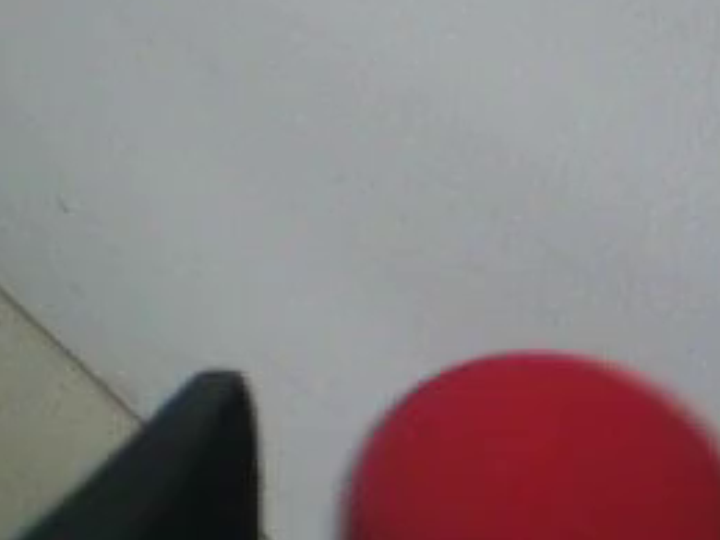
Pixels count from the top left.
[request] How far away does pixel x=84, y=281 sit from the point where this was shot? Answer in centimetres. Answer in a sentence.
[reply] From where the picture was taken, pixel x=84, y=281 is about 37.9 cm away.
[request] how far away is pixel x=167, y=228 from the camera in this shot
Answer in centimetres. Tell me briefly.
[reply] The camera is separated from pixel x=167, y=228 by 31.7 cm.
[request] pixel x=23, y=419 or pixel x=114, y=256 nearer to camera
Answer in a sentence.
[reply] Measured from the camera, the closer of pixel x=23, y=419 and pixel x=114, y=256 is pixel x=114, y=256.
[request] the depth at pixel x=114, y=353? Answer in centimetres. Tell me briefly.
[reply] By my estimate, pixel x=114, y=353 is 39.3 cm from the camera.
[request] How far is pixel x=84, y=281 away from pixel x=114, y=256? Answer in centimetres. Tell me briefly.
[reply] The straight-line distance between pixel x=84, y=281 and pixel x=114, y=256 is 3.0 cm.
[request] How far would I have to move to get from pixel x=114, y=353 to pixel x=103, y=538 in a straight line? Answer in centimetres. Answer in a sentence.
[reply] The real-world distance between pixel x=114, y=353 and pixel x=103, y=538 is approximately 30.4 cm.
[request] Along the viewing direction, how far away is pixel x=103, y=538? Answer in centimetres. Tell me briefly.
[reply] The distance between the lens and pixel x=103, y=538 is 9.3 cm.
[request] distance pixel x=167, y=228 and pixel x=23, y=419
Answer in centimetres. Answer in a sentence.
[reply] In the real scene, pixel x=167, y=228 and pixel x=23, y=419 are separated by 12.1 cm, point to point.
